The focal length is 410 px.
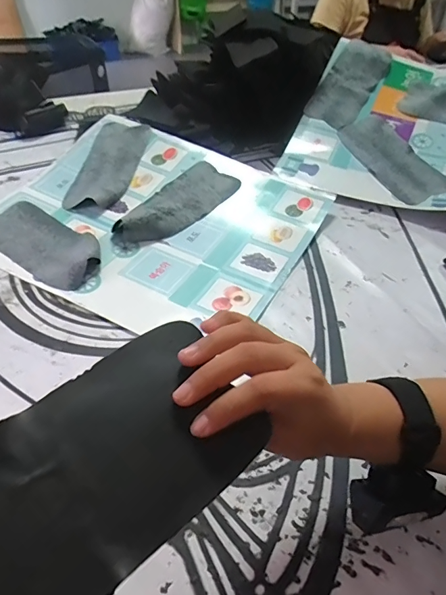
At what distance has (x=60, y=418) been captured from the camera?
0.21 metres

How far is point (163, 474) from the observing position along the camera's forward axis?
21.2cm

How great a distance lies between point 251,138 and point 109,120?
0.30m

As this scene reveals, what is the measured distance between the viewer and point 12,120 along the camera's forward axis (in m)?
1.00

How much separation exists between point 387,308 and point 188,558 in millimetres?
376

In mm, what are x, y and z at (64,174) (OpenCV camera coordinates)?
(-281, -217, 729)

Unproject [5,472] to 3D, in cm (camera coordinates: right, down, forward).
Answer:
(-10.5, 8.4, 19.8)

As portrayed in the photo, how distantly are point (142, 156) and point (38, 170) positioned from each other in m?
0.20

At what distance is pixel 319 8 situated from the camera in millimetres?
1750

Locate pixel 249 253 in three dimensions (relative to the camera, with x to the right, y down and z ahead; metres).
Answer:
(0.039, -0.066, 0.610)

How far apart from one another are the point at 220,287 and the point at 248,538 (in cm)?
30.7

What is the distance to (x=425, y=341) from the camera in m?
0.50

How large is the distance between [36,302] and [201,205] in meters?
0.30

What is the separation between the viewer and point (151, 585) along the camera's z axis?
12.26 inches

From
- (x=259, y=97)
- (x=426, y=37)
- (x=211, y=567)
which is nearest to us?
(x=211, y=567)

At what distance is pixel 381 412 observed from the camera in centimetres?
29.0

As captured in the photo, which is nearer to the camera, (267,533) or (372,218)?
(267,533)

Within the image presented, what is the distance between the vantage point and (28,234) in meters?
0.63

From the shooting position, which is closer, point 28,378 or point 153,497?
point 153,497

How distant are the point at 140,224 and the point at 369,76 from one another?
65.9cm

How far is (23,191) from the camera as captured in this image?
0.70 m

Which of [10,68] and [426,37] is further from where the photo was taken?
[426,37]

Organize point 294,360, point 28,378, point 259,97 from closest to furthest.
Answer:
point 294,360 < point 28,378 < point 259,97
